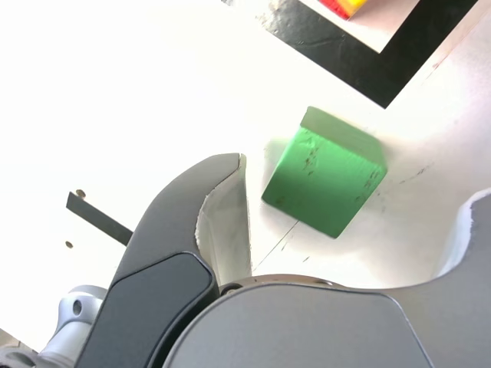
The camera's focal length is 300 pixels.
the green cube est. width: 1.5 inches.
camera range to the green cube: 4.8 inches.
